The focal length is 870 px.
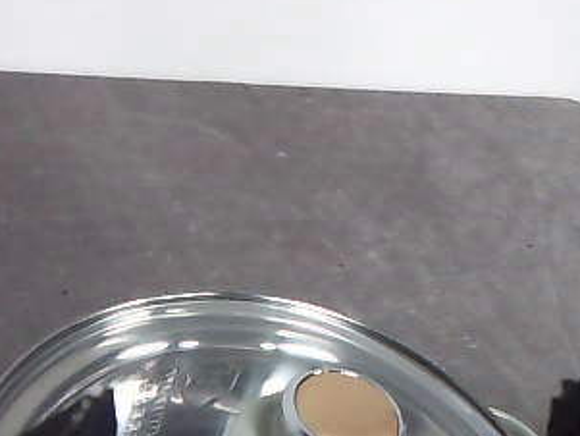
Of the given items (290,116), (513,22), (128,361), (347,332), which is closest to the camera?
(128,361)

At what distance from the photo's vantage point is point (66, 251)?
1.986 ft

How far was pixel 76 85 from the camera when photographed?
2.581ft

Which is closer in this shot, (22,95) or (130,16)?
(22,95)

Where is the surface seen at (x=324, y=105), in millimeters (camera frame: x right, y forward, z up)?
(36, 904, 117)

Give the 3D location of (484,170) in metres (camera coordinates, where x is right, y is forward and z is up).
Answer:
(0.202, 0.899, 0.049)

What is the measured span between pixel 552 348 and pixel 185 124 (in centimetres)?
37.0

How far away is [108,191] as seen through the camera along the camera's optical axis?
2.215ft

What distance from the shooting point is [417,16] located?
3.077 ft

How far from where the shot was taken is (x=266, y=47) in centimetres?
88.1

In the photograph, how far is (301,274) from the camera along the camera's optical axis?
665 mm

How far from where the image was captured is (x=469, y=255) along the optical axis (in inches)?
29.92

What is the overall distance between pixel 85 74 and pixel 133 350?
0.480 m

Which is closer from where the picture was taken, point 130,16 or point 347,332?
point 347,332

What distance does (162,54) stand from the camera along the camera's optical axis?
2.739ft

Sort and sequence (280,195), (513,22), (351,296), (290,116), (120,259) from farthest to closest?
(513,22) > (290,116) > (280,195) > (351,296) > (120,259)

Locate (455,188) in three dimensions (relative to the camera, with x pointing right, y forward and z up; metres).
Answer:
(0.162, 0.849, 0.029)

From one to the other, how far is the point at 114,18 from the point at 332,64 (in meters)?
0.244

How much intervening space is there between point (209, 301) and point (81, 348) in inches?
2.71

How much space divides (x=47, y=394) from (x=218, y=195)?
0.379 metres

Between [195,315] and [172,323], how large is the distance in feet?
0.043

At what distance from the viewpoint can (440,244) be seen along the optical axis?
0.760 meters

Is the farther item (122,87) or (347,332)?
(122,87)
